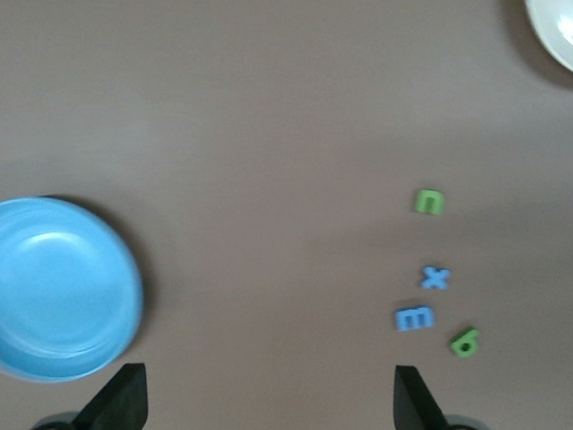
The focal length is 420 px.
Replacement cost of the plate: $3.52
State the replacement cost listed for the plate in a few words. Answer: $3.52
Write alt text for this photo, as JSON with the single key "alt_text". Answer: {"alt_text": "A blue plate, part of a white dish and four small green and blue pieces on a greyish-brown surface, with black gripper fingers below."}
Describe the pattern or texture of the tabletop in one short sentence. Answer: The tabletop is a plain greyish brown with no bold pattern, just soft shading.
How distant is point (349, 211) from the blue plate at (43, 290)? Answer in cm. Answer: 33.8 centimetres
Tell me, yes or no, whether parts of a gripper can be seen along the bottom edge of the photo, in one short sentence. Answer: Yes, two black gripper fingers show at the bottom edge.
